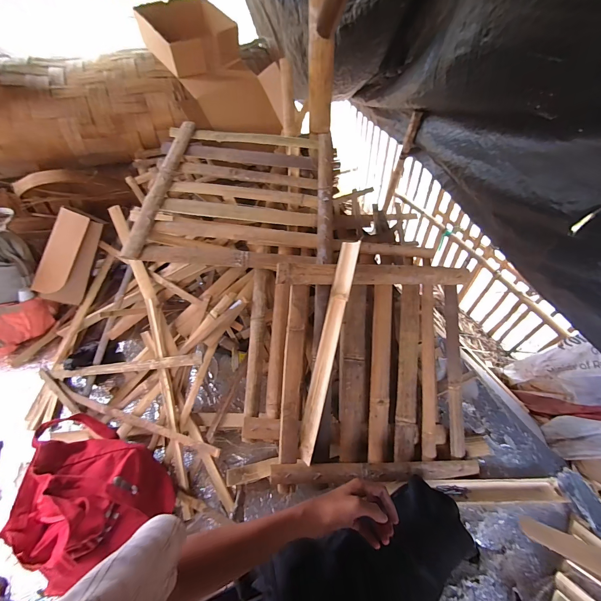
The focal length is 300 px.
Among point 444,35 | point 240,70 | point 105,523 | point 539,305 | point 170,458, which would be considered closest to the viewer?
point 105,523

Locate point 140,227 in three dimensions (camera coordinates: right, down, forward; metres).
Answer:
(-0.408, -0.187, 0.759)

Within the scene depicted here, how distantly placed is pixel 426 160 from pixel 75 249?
1705 millimetres

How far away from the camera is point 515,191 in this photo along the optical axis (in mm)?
1092

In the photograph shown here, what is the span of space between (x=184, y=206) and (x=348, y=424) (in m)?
0.719

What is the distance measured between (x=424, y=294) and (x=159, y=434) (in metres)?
0.743

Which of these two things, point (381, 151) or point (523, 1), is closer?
point (523, 1)

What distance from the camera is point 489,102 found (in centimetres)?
108.0

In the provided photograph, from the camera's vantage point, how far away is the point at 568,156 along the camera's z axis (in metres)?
0.925

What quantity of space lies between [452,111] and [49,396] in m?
1.733

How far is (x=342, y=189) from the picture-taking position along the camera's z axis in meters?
2.650

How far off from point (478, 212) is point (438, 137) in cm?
44.7

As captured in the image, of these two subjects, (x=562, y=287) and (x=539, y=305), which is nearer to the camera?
(x=562, y=287)

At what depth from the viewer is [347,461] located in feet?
2.328

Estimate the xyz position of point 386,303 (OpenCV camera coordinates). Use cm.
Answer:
(22.2, 0.7, 76.2)

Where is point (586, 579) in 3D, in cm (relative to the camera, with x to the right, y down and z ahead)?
(59.8, 58.4, 62.2)

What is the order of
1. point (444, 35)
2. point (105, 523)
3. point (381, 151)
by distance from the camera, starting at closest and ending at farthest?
point (105, 523) < point (444, 35) < point (381, 151)

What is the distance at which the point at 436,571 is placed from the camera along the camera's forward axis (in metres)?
0.523

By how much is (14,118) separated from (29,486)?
0.990 m

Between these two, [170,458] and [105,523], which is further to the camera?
[170,458]

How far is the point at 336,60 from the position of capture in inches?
59.54

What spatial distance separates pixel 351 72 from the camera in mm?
1570

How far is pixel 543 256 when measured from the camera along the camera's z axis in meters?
1.102
